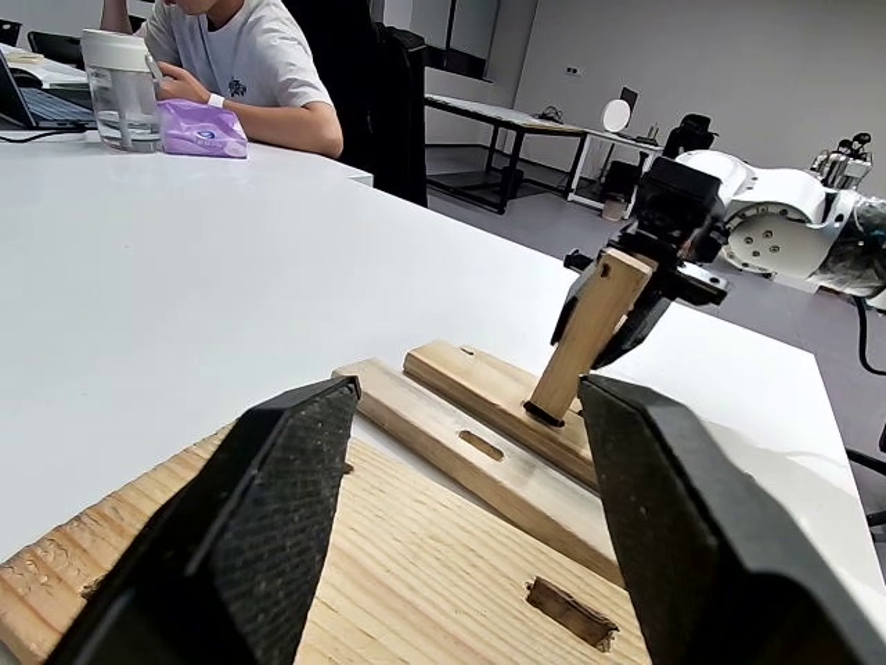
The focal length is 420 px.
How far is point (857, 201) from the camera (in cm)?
28.8
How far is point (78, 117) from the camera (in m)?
0.694
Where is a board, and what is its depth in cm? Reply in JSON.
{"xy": [530, 492], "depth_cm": 22.8}
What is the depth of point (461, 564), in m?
0.180
